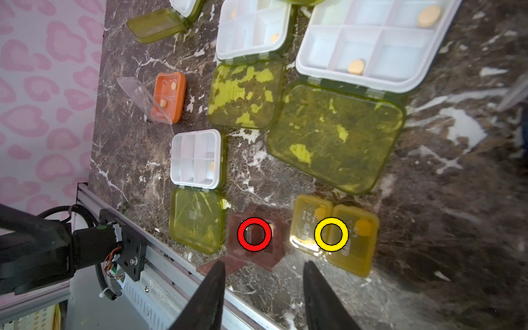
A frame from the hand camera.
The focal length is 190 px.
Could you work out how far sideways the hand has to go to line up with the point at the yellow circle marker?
49 millimetres right

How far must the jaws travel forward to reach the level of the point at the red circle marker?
around 69 millimetres

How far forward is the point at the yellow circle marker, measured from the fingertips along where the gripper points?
around 36 millimetres

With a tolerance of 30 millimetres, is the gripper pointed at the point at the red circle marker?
no

